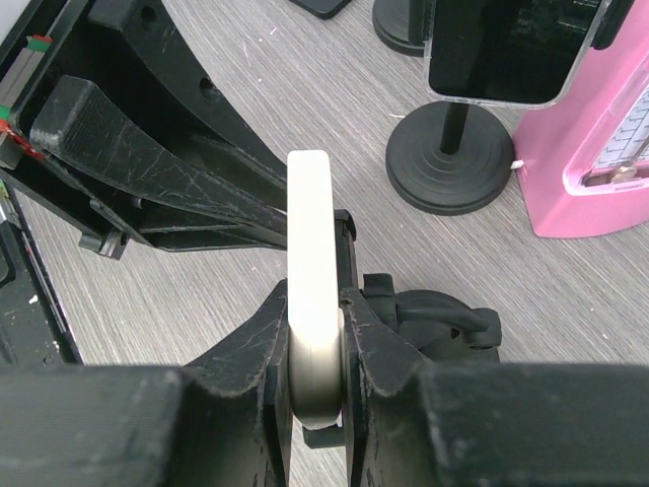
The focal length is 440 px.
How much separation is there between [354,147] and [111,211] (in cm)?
29.0

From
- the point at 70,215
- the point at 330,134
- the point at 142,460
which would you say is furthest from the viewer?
the point at 330,134

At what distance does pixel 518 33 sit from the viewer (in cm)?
20.6

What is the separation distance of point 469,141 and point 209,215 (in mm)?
279

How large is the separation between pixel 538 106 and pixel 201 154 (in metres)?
0.184

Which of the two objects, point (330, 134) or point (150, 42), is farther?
point (330, 134)

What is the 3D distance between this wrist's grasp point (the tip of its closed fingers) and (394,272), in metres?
0.234

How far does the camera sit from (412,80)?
0.438 meters

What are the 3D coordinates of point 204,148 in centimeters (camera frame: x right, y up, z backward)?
(-4.7, 3.7, -17.4)

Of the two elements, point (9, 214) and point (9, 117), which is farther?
point (9, 214)

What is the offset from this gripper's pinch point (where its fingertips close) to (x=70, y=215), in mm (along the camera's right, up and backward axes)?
(-97, 28, -20)

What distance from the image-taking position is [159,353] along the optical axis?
0.386 m

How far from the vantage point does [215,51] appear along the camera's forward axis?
495mm

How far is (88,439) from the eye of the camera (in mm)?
31

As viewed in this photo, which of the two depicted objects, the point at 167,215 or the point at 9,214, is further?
the point at 9,214

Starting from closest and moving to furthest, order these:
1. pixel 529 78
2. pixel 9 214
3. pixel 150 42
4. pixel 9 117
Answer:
pixel 9 117
pixel 150 42
pixel 529 78
pixel 9 214

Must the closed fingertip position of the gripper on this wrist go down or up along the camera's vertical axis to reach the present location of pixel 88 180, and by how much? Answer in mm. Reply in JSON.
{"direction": "up", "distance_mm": 39}

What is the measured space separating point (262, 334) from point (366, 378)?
0.034 metres

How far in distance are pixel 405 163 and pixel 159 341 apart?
26.9 centimetres

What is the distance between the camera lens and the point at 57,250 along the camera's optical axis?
44.0 cm

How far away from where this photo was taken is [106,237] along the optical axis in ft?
0.637

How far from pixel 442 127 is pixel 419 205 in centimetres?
7.5

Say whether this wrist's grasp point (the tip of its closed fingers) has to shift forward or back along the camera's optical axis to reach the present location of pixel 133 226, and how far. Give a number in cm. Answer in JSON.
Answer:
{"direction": "forward", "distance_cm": 3.2}

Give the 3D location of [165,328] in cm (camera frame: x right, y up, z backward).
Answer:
(-14.2, -7.6, -39.3)

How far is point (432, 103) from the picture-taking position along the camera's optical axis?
0.406 metres

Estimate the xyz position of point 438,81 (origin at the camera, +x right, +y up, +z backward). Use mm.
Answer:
(63, 89, -241)

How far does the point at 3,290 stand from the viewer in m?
0.432
